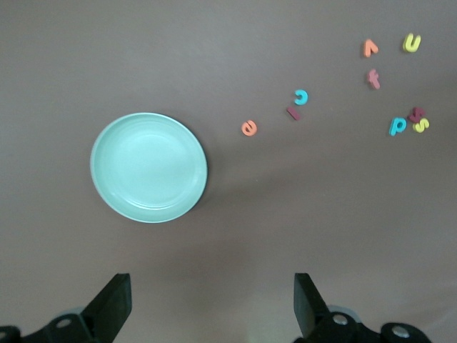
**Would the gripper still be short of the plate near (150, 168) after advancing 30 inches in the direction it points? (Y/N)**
N

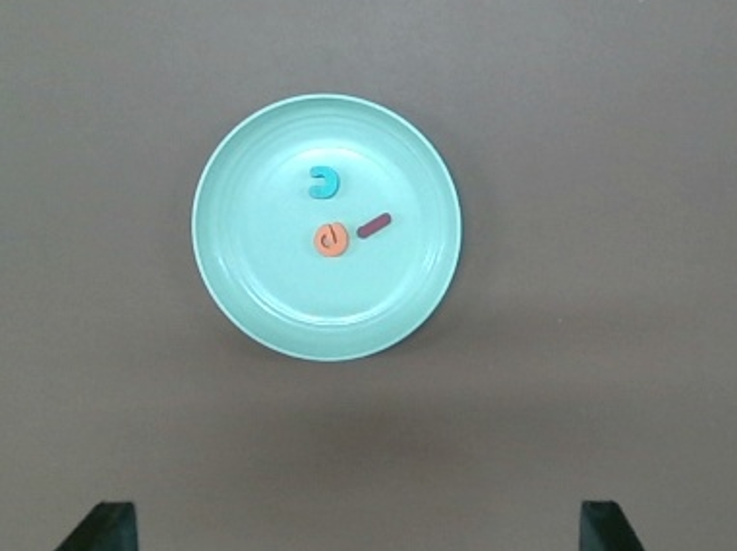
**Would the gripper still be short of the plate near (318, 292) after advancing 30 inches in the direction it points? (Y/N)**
N

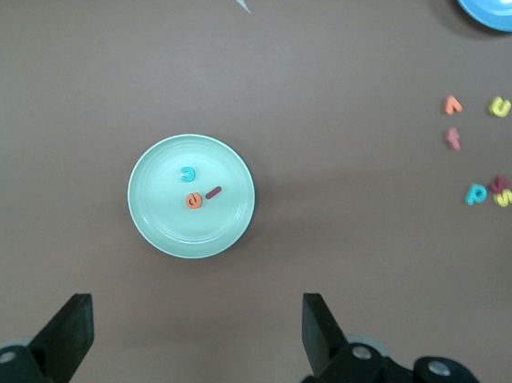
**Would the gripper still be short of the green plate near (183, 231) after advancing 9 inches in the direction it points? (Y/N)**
Y

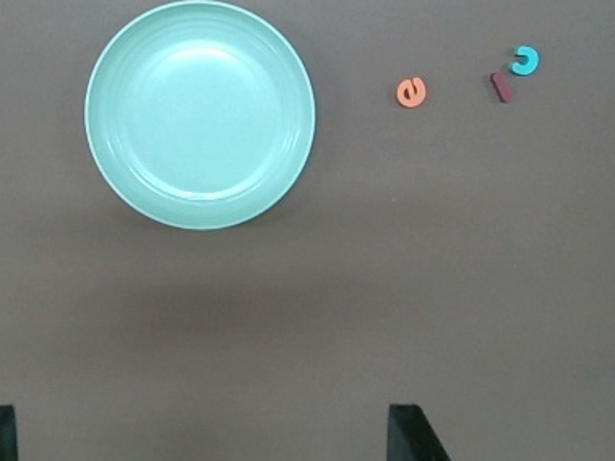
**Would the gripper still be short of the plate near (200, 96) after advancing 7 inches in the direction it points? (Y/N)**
Y

